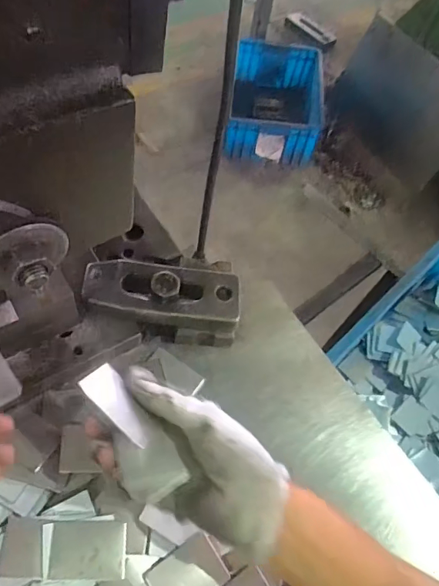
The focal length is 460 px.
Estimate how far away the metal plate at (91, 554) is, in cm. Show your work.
Opposite edges: (50, 550), (125, 550)
Physical size ≈ 5.0 cm
Size in pixels = 125 − 50 = 75 px
Depth = focal length × physical size / size in pixels = 460 × 5.0 / 75 = 30.7 cm
